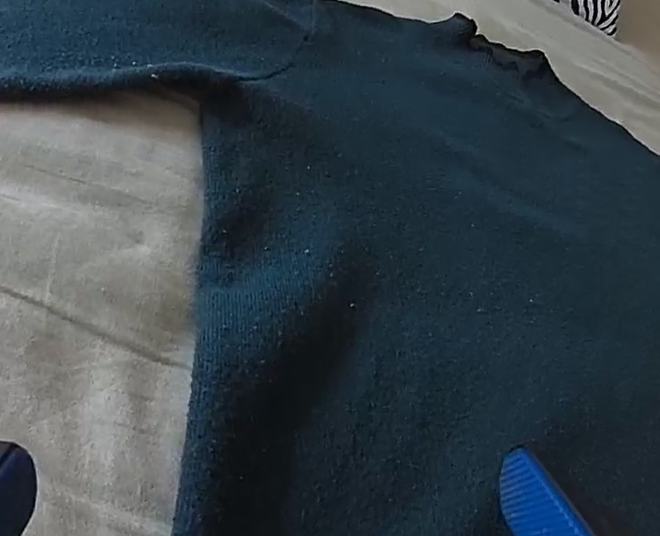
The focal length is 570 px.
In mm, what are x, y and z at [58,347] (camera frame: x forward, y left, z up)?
(172, 90, -27)

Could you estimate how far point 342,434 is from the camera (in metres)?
0.201

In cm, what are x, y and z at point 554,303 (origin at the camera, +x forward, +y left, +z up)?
(29.8, -12.5, -1.9)

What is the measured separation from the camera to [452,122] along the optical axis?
14.47 inches

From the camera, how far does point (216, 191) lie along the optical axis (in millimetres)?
243

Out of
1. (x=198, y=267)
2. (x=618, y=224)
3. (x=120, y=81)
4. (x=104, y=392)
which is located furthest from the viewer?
(x=618, y=224)

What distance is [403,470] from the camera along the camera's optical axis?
0.664 feet

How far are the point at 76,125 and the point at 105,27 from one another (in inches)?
3.46

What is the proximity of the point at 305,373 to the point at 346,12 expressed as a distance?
0.308m

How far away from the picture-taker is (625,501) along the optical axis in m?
0.236

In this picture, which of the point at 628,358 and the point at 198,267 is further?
the point at 628,358

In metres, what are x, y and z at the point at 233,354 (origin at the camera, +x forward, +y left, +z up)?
(0.198, 0.034, -0.031)

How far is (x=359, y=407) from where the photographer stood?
21.1 centimetres

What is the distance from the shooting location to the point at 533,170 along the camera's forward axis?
0.376m

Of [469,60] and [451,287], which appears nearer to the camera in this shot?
[451,287]

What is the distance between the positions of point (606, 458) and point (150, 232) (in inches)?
9.37

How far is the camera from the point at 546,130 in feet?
1.397

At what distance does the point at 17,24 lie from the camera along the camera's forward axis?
0.258 metres

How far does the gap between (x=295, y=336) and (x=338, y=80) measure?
0.190 metres

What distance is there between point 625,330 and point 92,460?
30.2 centimetres

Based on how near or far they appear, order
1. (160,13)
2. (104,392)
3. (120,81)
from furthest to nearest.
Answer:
1. (160,13)
2. (120,81)
3. (104,392)

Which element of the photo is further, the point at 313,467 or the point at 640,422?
the point at 640,422

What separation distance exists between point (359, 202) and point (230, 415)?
0.135m
